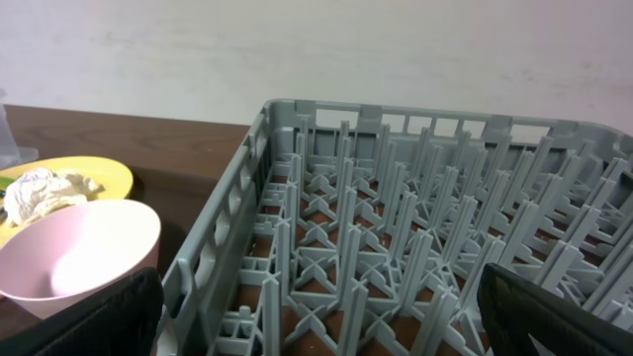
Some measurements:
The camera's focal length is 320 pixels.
Point (576, 266) has a depth from the camera of 12.8 in.
The pink bowl located at (80, 251) has a depth from the camera of 11.8 in.
Point (408, 117) has a depth from the camera of 18.3 in.
Point (411, 170) has a depth from the camera of 17.9 in.
Point (184, 299) has a depth from the camera of 7.6 in.
